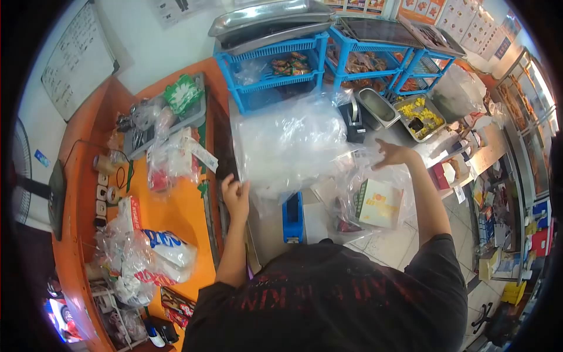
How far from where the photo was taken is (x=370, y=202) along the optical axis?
40.1 centimetres

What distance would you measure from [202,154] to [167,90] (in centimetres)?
35.1

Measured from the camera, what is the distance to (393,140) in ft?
2.066

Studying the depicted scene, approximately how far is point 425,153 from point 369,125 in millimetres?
282

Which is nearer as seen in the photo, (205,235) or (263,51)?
(263,51)

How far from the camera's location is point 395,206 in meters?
0.392

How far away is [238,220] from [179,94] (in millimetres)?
543

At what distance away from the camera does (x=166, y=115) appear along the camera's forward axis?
567mm

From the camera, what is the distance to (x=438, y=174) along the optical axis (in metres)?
0.531

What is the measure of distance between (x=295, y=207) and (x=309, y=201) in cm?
6.5

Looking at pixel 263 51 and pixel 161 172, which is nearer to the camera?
pixel 263 51

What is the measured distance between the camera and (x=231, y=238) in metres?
0.429

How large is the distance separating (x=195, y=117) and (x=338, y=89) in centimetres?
50.9

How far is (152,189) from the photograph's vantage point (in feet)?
1.802

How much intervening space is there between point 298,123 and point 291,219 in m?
0.288

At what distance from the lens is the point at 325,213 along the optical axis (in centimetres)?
54.9

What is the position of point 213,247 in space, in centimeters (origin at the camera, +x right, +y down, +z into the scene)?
(-25.0, 23.8, 54.1)

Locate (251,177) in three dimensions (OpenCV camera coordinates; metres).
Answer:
(-0.118, 0.001, 0.582)

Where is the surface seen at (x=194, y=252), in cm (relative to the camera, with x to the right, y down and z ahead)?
(-30.9, 25.3, 50.4)

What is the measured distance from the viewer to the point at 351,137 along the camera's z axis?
0.581 metres
